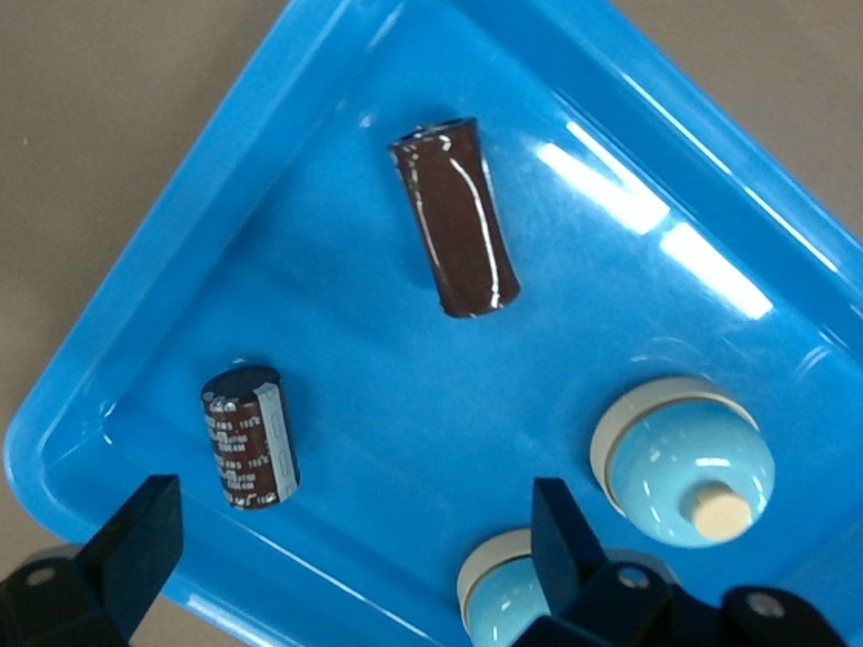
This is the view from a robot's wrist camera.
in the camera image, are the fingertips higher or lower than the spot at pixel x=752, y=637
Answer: Higher
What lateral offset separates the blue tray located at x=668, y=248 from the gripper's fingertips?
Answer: 11.1 cm right
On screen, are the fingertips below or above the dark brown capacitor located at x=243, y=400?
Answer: Below
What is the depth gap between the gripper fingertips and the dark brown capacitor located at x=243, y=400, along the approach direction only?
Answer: 4.5 cm
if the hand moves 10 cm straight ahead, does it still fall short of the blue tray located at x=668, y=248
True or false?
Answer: False
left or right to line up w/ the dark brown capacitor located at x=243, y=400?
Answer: Left
